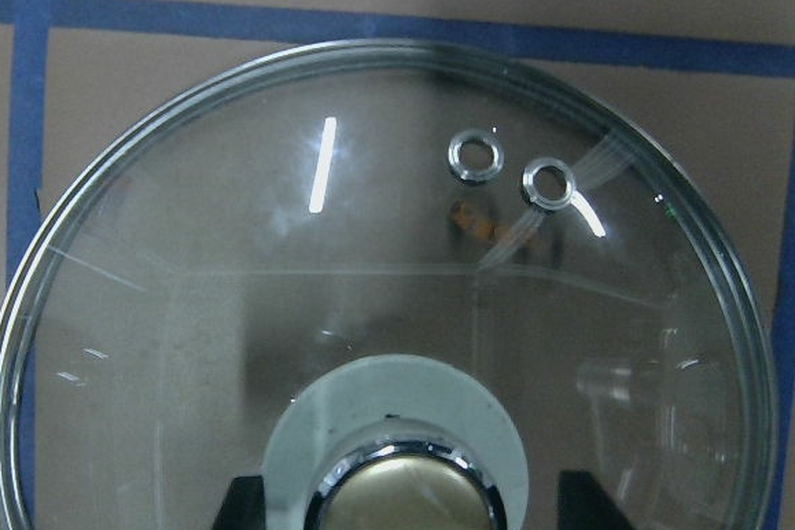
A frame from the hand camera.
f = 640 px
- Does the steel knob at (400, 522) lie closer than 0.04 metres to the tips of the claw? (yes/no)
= yes
